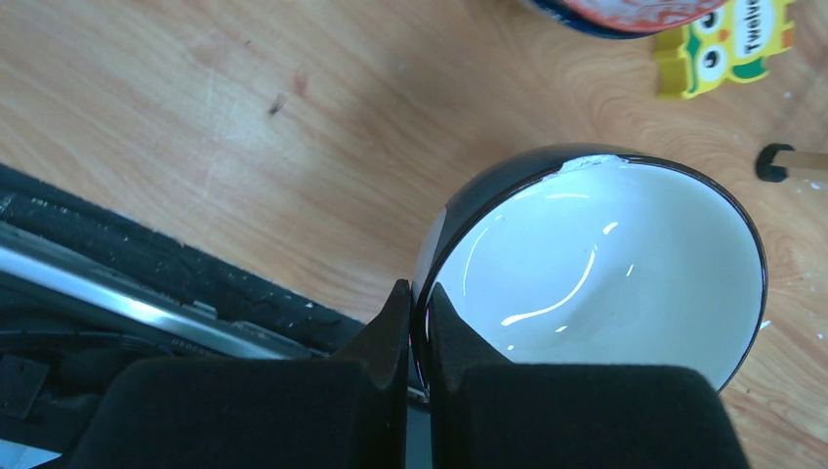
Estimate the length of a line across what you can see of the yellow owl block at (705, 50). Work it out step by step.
Real size ≈ 6.9 cm
Endpoints: (658, 63), (793, 26)
Size in pixels = √((793 - 658)² + (63 - 26)²) = 140 px
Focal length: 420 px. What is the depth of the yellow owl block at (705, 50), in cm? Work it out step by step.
Distance = focal length × real size / size in pixels = 420 × 6.9 / 140 = 20.7 cm
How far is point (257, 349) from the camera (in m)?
0.216
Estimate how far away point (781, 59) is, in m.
0.239
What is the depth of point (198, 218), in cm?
18.9
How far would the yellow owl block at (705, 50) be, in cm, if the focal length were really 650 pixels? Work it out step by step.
Distance = focal length × real size / size in pixels = 650 × 6.9 / 140 = 32.0 cm
